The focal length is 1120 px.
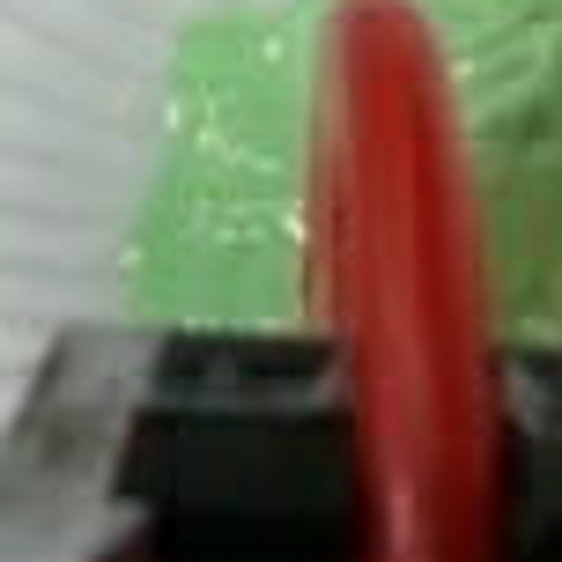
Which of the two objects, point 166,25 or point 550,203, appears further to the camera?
point 166,25

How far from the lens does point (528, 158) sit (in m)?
0.109

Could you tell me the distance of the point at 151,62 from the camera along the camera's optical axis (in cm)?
14.7

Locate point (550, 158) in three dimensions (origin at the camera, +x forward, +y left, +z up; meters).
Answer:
(0.108, -0.026, 0.012)

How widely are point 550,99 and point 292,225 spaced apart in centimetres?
3.4

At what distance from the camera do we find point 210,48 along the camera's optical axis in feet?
0.418

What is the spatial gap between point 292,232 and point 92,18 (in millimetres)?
42

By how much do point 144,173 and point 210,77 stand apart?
0.098ft

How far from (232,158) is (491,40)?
0.034 metres

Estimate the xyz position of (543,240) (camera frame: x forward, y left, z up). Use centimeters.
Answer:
(11.1, -2.6, 0.4)

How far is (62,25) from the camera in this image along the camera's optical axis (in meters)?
0.147

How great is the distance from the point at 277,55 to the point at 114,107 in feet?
0.112

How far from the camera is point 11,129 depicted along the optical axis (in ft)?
0.505

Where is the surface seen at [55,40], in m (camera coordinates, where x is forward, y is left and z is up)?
(0.148, 0.029, 0.031)

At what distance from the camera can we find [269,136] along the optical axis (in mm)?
126

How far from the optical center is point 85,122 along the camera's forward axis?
0.152 meters

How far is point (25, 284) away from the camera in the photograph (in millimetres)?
161

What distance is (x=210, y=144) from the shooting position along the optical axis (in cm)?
13.0

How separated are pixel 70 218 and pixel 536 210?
72 millimetres

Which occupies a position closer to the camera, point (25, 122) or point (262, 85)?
point (262, 85)

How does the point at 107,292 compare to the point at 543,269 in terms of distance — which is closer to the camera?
the point at 543,269
